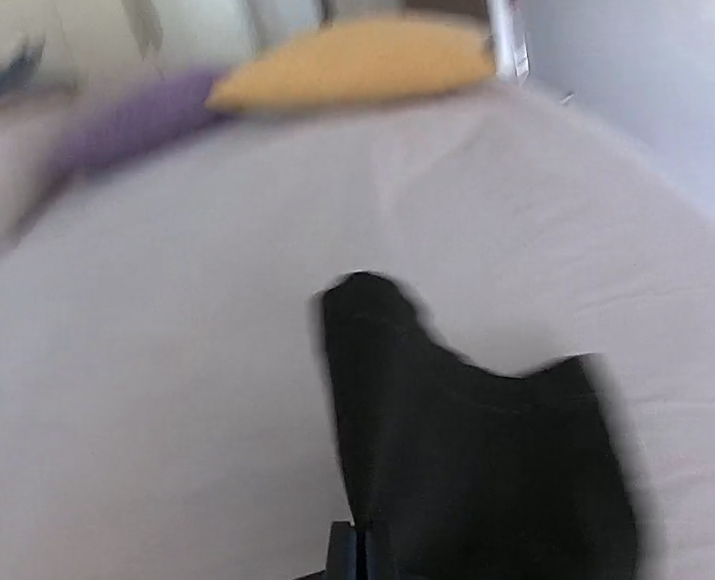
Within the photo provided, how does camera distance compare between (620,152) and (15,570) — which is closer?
(15,570)

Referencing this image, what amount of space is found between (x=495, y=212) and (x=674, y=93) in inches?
52.42

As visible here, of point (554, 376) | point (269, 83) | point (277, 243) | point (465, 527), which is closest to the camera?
point (465, 527)

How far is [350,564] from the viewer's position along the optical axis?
0.314ft

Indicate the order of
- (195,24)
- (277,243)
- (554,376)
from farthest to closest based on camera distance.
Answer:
(195,24), (277,243), (554,376)

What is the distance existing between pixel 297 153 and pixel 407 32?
0.980 ft

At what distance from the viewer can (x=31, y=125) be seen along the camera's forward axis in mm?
803

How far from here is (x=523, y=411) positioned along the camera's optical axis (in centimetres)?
22.1

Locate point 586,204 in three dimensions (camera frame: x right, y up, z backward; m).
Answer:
(0.204, 0.086, -0.411)

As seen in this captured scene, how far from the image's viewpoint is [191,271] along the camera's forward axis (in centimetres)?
47.3

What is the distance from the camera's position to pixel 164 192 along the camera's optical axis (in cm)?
69.0

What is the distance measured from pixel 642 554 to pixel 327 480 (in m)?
0.170

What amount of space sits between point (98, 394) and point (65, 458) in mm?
64

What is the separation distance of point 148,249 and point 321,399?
0.347 m

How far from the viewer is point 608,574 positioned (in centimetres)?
15.5

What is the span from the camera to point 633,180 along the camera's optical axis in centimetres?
43.1

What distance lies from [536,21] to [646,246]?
2.073 m

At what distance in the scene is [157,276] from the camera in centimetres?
48.6

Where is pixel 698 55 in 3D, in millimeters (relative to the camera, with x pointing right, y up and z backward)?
(964, 764, -1073)

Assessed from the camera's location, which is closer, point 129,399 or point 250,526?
point 250,526

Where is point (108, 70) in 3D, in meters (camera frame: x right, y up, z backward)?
(-1.001, 0.975, -1.727)

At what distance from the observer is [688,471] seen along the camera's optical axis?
0.665 feet

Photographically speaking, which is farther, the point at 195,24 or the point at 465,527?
the point at 195,24
